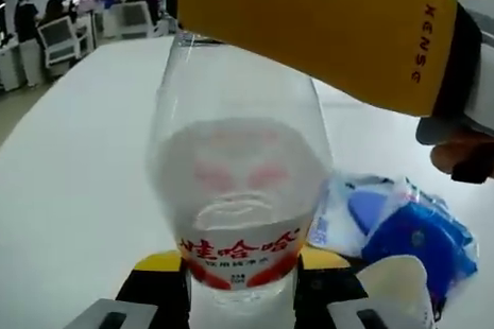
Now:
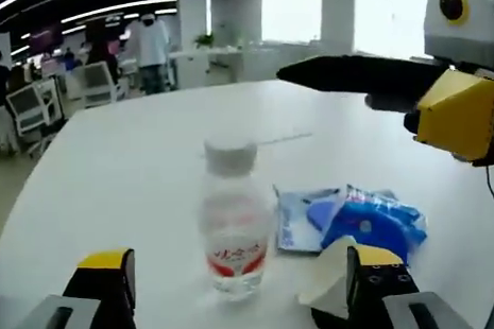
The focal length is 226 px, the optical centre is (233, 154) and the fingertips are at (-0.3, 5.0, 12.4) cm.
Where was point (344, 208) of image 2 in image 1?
[404, 209]
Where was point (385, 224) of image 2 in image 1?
[437, 240]
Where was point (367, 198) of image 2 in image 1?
[422, 201]
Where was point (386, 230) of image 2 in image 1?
[435, 248]
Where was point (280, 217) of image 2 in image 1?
[320, 200]
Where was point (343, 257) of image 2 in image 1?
[411, 283]
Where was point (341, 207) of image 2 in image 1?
[400, 207]
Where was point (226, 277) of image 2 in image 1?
[218, 291]
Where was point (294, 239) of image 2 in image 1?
[329, 234]
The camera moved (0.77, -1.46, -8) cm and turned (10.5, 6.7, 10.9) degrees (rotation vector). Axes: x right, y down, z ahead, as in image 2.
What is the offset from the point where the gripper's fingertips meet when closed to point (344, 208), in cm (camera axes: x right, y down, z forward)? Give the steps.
Same point in image 1: (404, 209)
Lens distortion: too large to triangulate
Depth ~ 24.1 cm
Right of the camera ~ 13.2 cm
Down from the camera ~ 6.4 cm
From the fingertips = (right, down, depth) - fingertips = (13.2, 6.4, 24.1) - (-0.3, 5.0, 12.4) = (13.5, 1.4, 11.7) cm
Would the fingertips close on that exact spot? no
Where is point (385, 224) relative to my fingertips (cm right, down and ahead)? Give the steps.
Same point in image 1: (437, 240)
Lens distortion: too large to triangulate
Depth ~ 22.2 cm
Right of the camera ~ 18.5 cm
Down from the camera ~ 8.5 cm
From the fingertips = (right, down, depth) - fingertips = (18.5, 8.5, 22.2) - (-0.3, 5.0, 12.4) = (18.8, 3.5, 9.8) cm
Would the fingertips close on that exact spot? no
